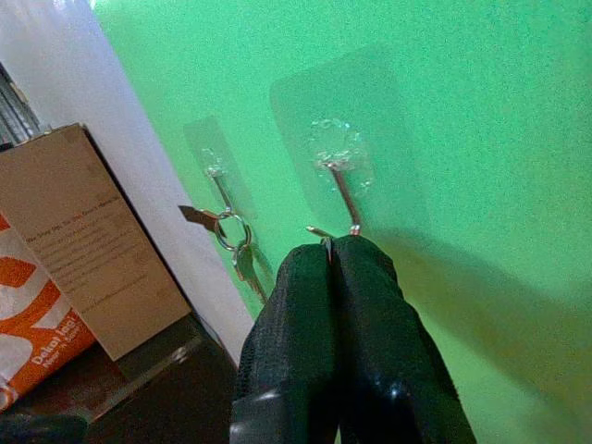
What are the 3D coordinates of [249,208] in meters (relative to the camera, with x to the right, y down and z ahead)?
(-0.023, -0.005, 0.180)

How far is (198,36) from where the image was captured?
0.130 m

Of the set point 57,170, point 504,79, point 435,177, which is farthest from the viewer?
point 57,170

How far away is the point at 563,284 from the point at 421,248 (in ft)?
0.106

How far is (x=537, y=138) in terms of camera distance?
62 mm

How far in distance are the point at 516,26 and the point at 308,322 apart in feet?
0.192

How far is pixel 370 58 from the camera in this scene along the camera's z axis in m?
0.080

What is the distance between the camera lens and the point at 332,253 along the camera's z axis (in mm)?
99

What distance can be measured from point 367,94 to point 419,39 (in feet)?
0.059

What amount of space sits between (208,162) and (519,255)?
0.510ft

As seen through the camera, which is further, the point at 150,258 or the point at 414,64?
the point at 150,258

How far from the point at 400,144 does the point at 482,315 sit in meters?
0.048

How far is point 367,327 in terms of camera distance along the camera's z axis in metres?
0.065

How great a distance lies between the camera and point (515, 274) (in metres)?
0.079

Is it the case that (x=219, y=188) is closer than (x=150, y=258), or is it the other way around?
(x=219, y=188)

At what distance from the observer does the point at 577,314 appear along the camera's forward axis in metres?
0.073

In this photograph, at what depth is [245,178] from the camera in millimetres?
165

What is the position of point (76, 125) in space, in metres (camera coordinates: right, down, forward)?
(-0.348, -0.148, 0.583)

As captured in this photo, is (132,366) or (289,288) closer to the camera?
(289,288)

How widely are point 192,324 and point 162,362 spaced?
7.9 cm

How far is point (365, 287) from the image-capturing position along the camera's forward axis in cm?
7.7

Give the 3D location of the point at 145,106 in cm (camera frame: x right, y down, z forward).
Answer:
(-9.8, -7.3, 24.1)

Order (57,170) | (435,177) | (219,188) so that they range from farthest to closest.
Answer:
(57,170), (219,188), (435,177)
